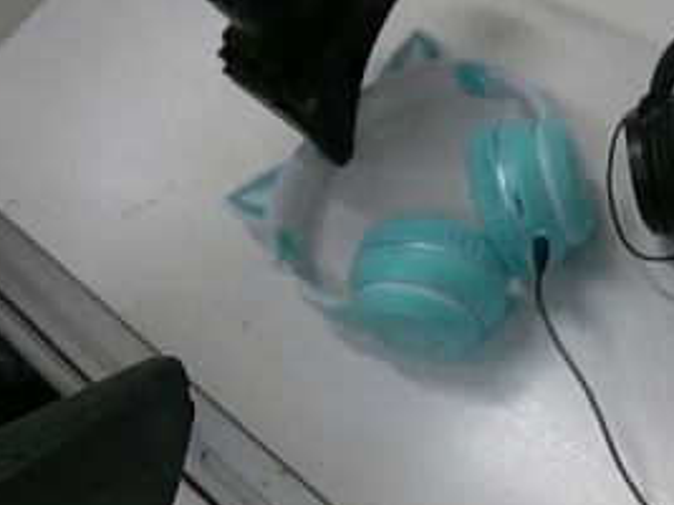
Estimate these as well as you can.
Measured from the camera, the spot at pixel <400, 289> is four hundred eighty-five millimetres away.
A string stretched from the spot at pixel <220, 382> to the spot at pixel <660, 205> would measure two hundred seventy-nine millimetres.
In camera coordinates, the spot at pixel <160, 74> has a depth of seven hundred sixty-six millimetres.
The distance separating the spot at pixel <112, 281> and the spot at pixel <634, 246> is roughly three hundred forty-seven millimetres.
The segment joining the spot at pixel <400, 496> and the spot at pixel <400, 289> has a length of one hundred twelve millimetres.
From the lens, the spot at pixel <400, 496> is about five hundred fifteen millimetres away.
